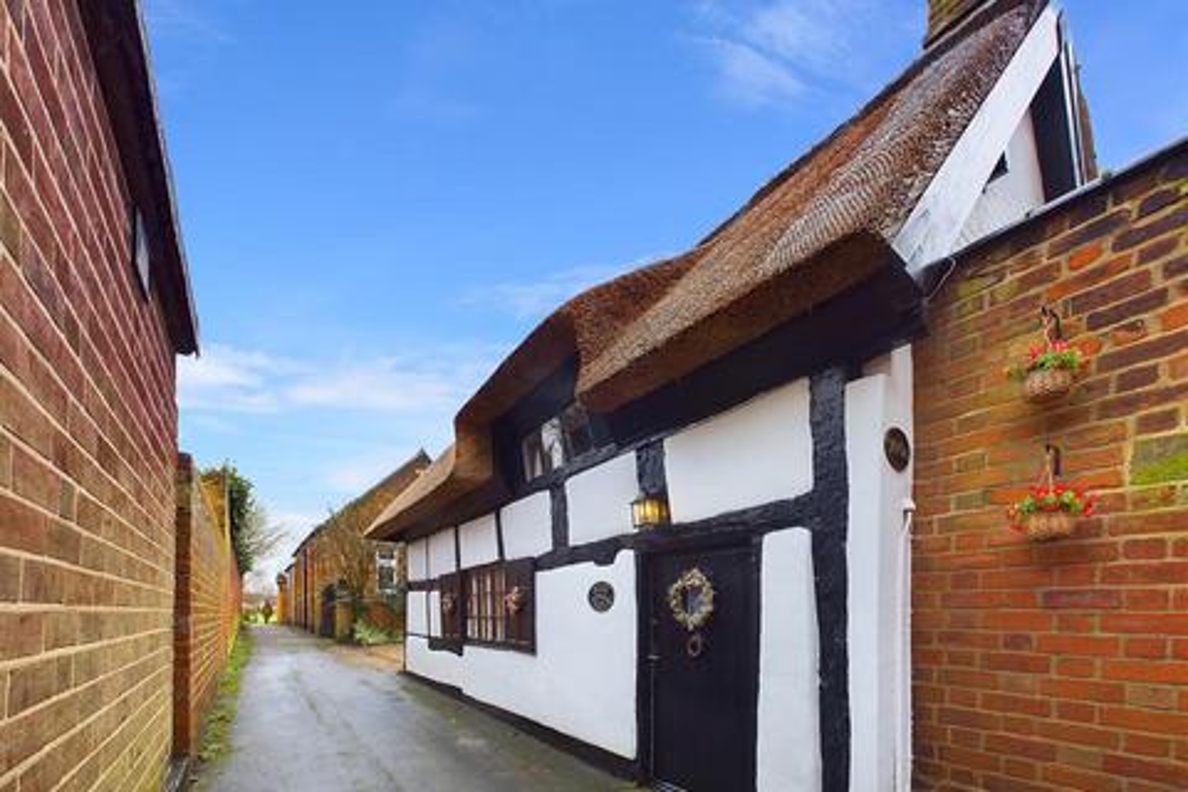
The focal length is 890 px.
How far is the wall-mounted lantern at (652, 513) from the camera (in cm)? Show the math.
Endpoints: (630, 511), (669, 511)
Physical span: about 26.3 cm
Span in pixels = 669 - 630 = 39 px
Distance from the camera = focal length * physical span / span in pixels = 890 * 26.3 / 39 = 600.2 cm
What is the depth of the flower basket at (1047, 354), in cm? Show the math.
Endpoints: (1060, 314), (1021, 393)
Physical span: about 32.2 cm
Span in pixels = sqrt((1060 - 1021)^2 + (393 - 314)^2) = 88 px
Distance from the camera = focal length * physical span / span in pixels = 890 * 32.2 / 88 = 325.7 cm
